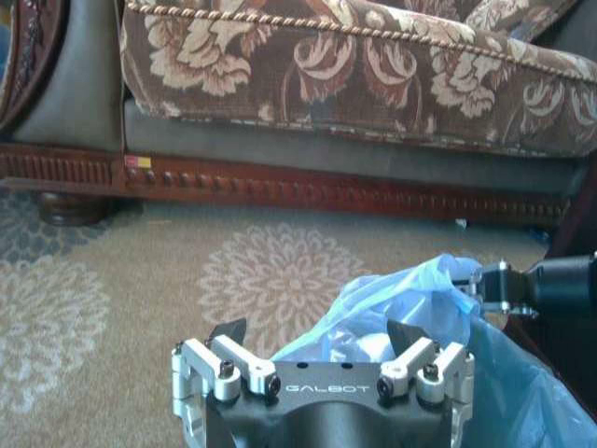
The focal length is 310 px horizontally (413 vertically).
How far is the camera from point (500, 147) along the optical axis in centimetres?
80.8

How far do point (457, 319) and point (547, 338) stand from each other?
47.1cm

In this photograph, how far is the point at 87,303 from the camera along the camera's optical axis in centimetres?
59.3

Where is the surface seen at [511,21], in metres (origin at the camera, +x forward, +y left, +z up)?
(1.045, -0.723, 0.536)

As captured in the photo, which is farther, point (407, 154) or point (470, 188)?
point (470, 188)

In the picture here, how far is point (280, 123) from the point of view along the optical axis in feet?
2.199

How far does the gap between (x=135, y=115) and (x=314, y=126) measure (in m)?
0.401

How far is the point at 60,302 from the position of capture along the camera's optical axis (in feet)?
1.915

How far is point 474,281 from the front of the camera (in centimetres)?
34.6

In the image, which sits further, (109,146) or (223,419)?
(109,146)

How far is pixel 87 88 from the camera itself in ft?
2.064

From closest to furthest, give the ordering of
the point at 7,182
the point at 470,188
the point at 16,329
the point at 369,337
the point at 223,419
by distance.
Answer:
the point at 223,419
the point at 369,337
the point at 16,329
the point at 7,182
the point at 470,188

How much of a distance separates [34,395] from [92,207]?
1.324 feet

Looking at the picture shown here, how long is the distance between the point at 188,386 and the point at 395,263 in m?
0.795

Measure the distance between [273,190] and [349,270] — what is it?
0.258 meters

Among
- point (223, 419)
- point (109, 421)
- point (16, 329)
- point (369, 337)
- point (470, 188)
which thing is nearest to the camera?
point (223, 419)

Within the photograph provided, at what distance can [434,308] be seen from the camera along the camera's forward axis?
0.286 m

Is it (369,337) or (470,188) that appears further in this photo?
(470,188)

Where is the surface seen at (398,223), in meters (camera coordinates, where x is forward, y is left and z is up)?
(1.057, -0.333, 0.010)

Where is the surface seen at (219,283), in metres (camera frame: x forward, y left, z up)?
(0.702, 0.193, -0.097)

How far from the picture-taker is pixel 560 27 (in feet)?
3.400

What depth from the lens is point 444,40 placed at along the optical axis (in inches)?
27.75

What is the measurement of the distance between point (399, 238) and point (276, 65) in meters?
0.591
